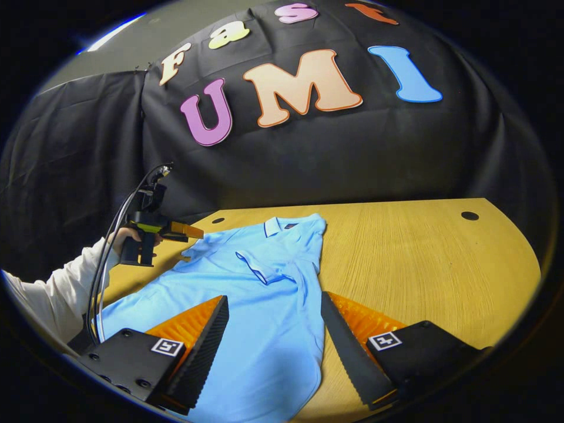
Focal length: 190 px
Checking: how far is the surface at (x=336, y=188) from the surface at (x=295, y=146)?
Approx. 0.206 metres.

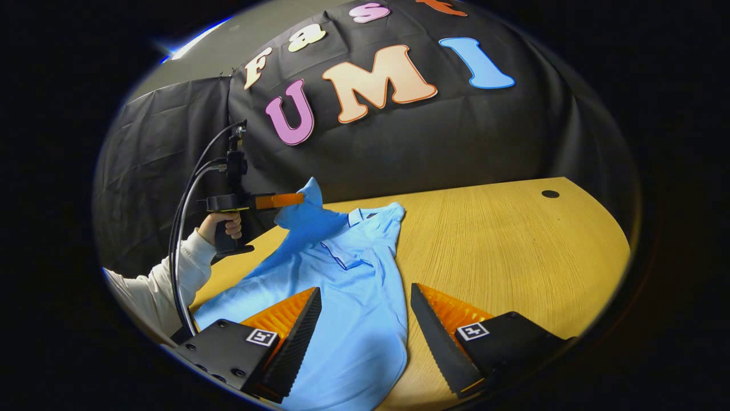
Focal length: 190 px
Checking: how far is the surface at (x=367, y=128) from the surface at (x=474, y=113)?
Approx. 0.360 metres.

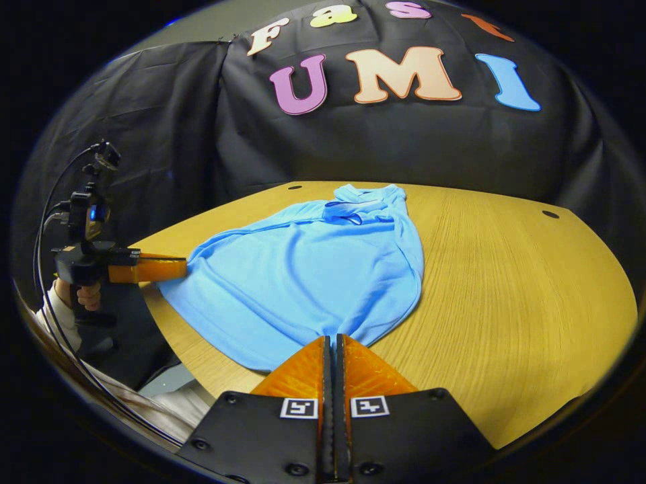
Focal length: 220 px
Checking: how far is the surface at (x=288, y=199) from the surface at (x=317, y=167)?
Approx. 0.293 metres.

